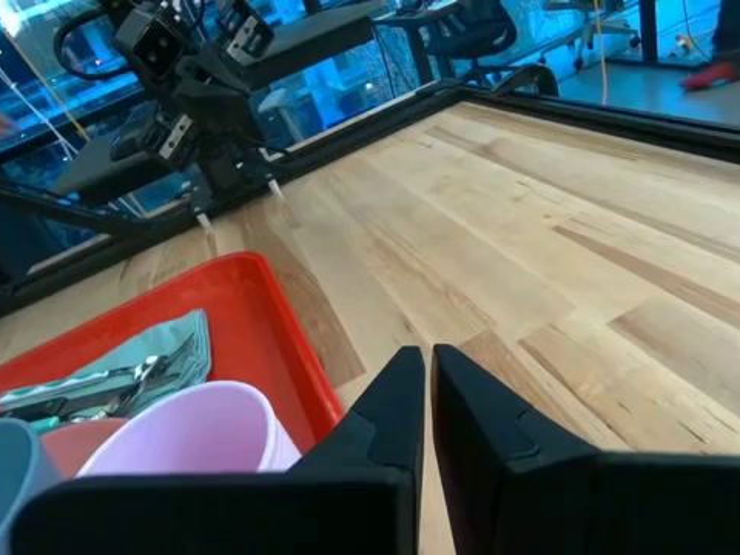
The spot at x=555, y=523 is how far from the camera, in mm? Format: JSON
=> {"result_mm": 46}
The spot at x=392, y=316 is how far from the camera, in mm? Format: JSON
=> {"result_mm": 372}
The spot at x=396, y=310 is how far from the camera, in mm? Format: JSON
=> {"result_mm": 375}
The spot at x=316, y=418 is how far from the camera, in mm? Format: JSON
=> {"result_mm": 292}
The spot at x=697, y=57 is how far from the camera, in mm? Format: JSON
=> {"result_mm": 2912}
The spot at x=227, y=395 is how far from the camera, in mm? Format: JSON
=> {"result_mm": 207}
